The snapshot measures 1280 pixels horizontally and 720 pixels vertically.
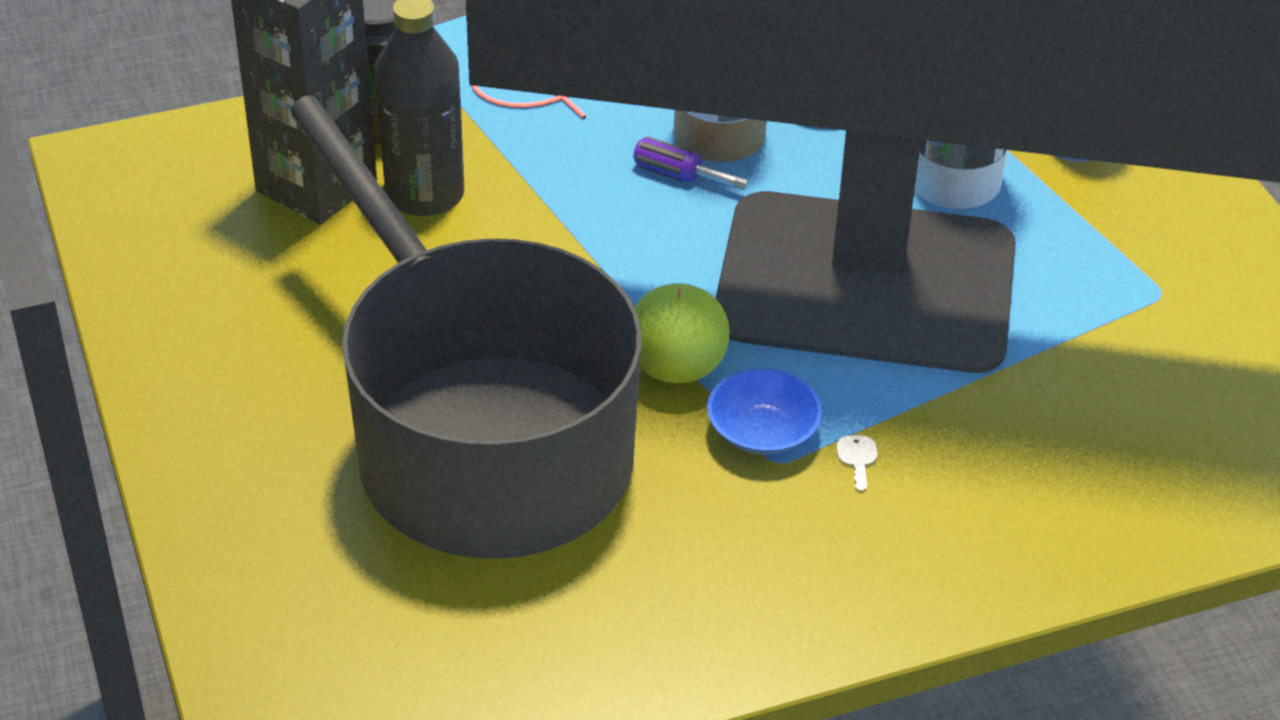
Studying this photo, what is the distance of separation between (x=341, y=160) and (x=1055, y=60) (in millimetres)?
507

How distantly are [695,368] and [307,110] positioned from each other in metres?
0.34

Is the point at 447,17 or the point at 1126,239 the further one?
the point at 447,17

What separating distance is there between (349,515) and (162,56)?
173.0 cm

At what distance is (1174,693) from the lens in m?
2.40

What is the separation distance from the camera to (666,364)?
163.1 centimetres

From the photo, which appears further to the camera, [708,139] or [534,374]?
[708,139]

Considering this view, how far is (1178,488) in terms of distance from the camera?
63.18 inches

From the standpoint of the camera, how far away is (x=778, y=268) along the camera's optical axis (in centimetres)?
174.7

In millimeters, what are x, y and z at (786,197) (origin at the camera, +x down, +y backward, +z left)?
(-128, -1807, -116)

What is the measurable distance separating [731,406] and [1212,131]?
0.39 metres

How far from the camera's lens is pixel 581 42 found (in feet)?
5.36

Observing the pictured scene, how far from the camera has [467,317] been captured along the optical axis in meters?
1.65

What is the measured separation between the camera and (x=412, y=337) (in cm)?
163.6

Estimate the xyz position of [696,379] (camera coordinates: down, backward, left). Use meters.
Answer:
(0.014, -1.651, -0.041)

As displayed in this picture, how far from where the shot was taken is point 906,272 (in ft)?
5.73

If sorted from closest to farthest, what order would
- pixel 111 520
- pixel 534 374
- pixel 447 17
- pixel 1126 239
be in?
1. pixel 534 374
2. pixel 1126 239
3. pixel 111 520
4. pixel 447 17
